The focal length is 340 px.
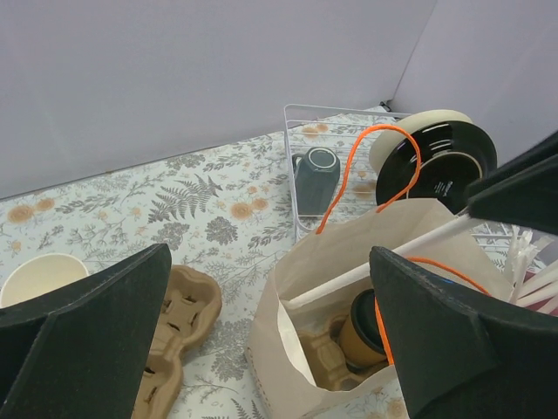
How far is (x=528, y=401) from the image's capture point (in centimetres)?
6.1

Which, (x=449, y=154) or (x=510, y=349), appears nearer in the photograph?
(x=510, y=349)

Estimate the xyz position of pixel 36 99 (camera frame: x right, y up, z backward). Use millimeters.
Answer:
(-372, 177, -532)

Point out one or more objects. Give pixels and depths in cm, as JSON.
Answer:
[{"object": "takeout coffee", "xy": [357, 330], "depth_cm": 42.8}]

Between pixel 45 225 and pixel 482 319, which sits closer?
pixel 482 319

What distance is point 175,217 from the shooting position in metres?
0.631

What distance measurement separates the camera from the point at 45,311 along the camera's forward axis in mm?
76

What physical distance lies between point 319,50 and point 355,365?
60.5 centimetres

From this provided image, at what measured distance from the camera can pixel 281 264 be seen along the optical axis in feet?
1.017

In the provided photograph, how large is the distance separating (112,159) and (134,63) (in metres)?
0.205

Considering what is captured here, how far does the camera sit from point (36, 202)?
2.009 feet

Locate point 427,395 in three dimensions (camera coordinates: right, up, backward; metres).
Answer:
(0.043, -0.051, -0.094)

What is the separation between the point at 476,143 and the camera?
564 mm

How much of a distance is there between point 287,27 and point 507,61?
44.2cm

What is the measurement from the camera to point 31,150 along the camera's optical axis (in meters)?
0.590

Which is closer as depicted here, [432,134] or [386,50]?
[432,134]

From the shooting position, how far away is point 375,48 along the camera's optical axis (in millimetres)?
785

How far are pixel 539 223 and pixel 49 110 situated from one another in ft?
2.144
